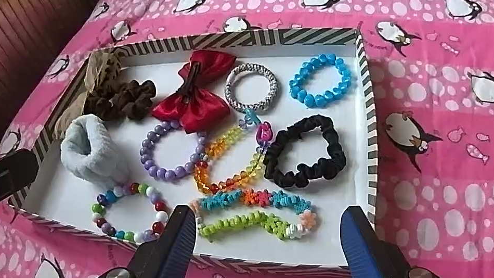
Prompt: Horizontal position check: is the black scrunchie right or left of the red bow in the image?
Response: right

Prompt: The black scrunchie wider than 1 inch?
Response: Yep

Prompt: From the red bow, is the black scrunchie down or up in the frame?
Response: down

